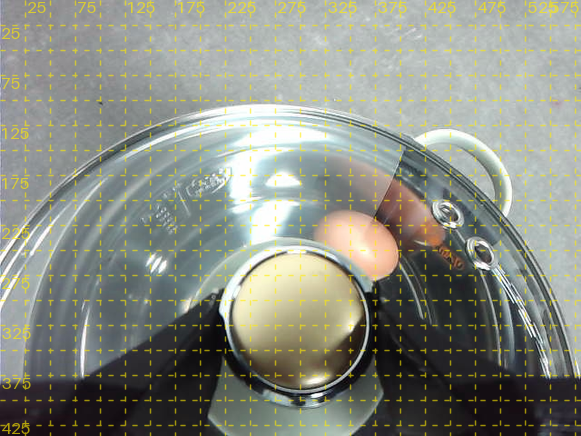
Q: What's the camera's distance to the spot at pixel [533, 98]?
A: 16.5 in.
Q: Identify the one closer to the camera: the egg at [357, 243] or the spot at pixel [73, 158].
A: The egg at [357, 243].
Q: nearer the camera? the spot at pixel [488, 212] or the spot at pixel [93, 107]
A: The spot at pixel [488, 212].
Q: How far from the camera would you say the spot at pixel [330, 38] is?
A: 16.0 in.
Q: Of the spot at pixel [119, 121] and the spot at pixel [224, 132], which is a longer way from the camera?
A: The spot at pixel [119, 121].
